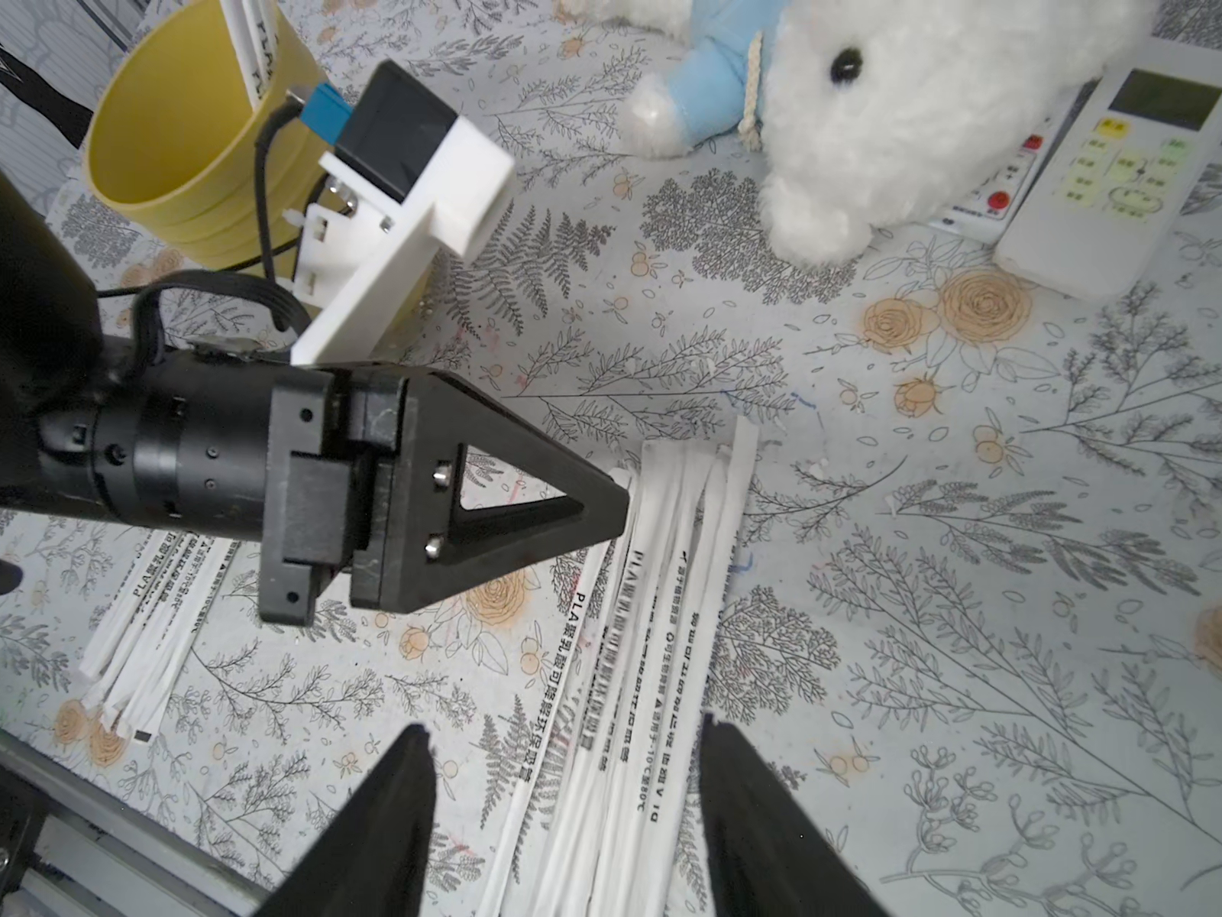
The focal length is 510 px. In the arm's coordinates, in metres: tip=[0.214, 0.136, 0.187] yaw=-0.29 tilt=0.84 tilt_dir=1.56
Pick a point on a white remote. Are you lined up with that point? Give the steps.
White remote: at (1112, 189)
Going straight down, the gripper lands at: (671, 689)
Offset right in the image ≈ 0.218 m
Offset up in the image ≈ 0.208 m
Image right, in the arm's axes = (cos(yaw), sin(yaw)) = (cos(-0.29), sin(-0.29)) = (0.958, -0.286)
Image up, in the arm's axes = (-sin(yaw), cos(yaw)) = (0.286, 0.958)
Move = offset right * image right + offset up * image up = 0.218 * (0.958, -0.286) + 0.208 * (0.286, 0.958) = (0.268, 0.137) m
Target = tip + move = (0.214, 0.136) + (0.268, 0.137) = (0.482, 0.273) m
Distance to move = sqrt(0.268^2 + 0.137^2) = 0.301 m
Lined up (within 0.02 m)? 0.301 >= 0.02, so no
